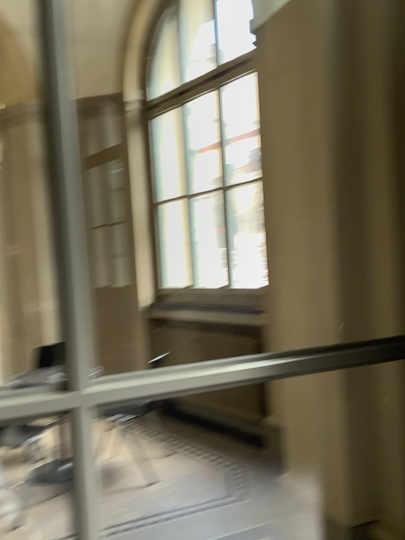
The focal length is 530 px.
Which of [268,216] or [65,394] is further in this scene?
[268,216]

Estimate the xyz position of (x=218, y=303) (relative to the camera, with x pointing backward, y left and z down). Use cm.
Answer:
(-470, -14, 30)

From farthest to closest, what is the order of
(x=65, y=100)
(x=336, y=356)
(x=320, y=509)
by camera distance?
(x=320, y=509) > (x=336, y=356) > (x=65, y=100)

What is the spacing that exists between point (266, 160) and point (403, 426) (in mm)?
1531

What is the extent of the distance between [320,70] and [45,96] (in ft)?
5.04

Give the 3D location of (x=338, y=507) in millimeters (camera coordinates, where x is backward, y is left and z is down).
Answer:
(-2534, -655, 1140)

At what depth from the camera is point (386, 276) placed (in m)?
2.39

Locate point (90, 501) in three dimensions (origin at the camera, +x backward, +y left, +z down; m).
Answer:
(-1.37, 0.29, 0.60)

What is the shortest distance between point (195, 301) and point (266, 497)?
83.8 inches

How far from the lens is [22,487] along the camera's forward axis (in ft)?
11.8

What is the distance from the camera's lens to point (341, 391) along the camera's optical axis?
2.54m

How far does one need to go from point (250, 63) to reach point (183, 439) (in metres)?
2.99

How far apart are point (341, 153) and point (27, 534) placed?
8.65ft

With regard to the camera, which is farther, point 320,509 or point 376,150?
point 320,509

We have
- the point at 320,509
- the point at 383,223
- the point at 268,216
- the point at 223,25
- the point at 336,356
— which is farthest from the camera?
the point at 223,25

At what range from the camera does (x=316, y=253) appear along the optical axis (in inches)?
102

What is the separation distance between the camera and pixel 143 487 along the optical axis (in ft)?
11.3

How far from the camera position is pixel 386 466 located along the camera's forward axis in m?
2.41

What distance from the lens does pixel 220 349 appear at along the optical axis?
467cm

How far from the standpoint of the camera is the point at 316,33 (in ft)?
8.27

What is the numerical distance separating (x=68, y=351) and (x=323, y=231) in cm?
151

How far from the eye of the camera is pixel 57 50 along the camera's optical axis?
1359mm
